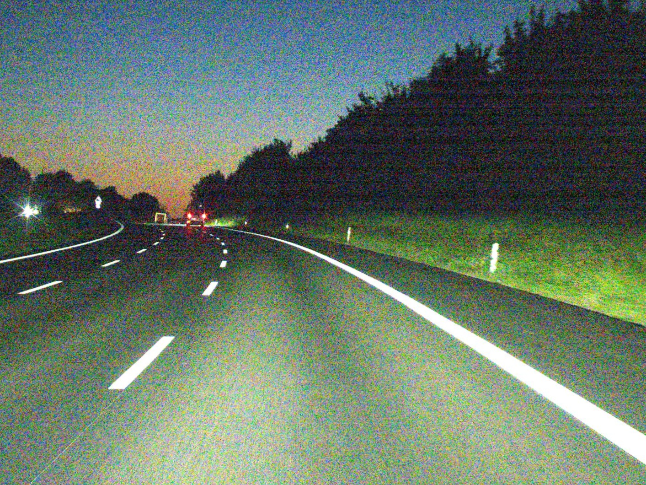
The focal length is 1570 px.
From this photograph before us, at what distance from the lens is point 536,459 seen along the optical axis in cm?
1013

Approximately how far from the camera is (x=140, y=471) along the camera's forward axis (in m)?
9.60

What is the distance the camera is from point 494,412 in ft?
41.3

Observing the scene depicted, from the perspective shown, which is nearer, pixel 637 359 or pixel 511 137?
pixel 637 359

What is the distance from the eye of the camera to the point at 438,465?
9.90m

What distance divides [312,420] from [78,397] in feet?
8.94

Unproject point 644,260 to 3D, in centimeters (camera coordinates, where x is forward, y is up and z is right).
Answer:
(3117, -36, 641)

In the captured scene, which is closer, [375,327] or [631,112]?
[375,327]

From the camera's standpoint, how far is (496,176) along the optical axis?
68.4m

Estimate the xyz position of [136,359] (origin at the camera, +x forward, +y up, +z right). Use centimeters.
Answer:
(1711, -127, -203)

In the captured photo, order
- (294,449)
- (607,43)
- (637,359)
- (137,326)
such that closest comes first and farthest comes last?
(294,449) < (637,359) < (137,326) < (607,43)

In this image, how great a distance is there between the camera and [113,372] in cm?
1572

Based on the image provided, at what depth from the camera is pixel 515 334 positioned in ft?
68.6

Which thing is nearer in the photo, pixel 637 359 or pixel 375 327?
pixel 637 359

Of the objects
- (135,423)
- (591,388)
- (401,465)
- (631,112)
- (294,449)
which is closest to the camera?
(401,465)

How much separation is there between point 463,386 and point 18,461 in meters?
5.69

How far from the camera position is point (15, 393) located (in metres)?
13.9

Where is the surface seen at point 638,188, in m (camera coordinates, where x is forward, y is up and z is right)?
(41.31, 1.41, 8.33)

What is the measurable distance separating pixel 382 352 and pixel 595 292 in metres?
12.3

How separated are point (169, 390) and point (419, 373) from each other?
2.84m

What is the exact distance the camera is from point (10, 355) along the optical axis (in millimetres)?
17863

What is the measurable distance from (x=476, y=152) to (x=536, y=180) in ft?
68.9

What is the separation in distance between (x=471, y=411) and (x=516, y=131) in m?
59.1
